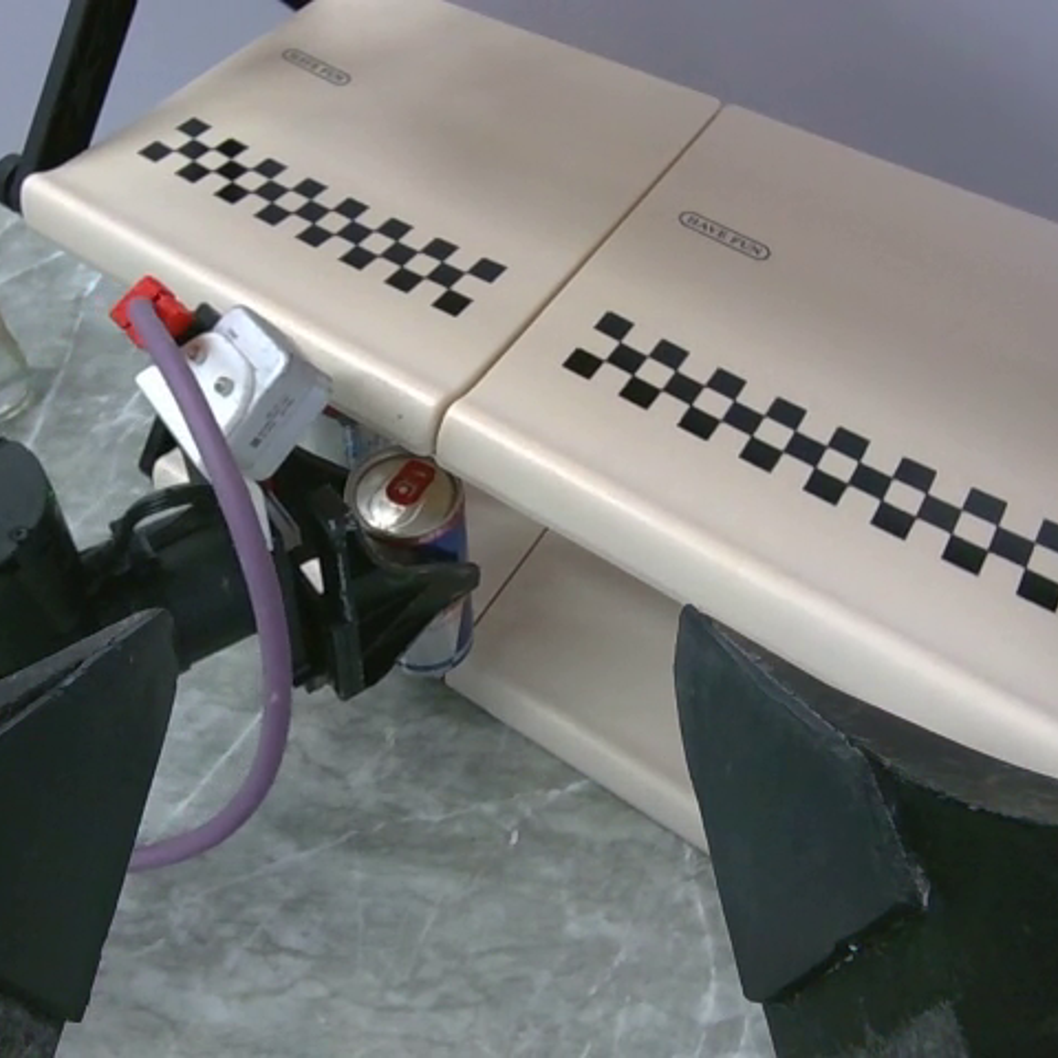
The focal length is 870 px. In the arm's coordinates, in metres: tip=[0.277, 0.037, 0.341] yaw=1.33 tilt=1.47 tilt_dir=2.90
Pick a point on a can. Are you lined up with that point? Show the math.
Can: at (406, 501)
Spot straight below the gripper: (447, 942)
Offset right in the image ~ -0.017 m
Offset up in the image ~ 0.151 m
Image right, in the arm's axes = (cos(yaw), sin(yaw)) = (cos(1.33), sin(1.33)) = (0.238, 0.971)
Image up, in the arm's axes = (-sin(yaw), cos(yaw)) = (-0.971, 0.238)
Move = offset right * image right + offset up * image up = -0.017 * (0.238, 0.971) + 0.151 * (-0.971, 0.238) = (-0.151, 0.019) m
Goal = tip + move = (0.277, 0.037) + (-0.151, 0.019) = (0.126, 0.056) m
Distance to move = sqrt((-0.151)**2 + 0.019**2) = 0.152 m
Lined up (within 0.02 m)? 0.152 >= 0.02, so no
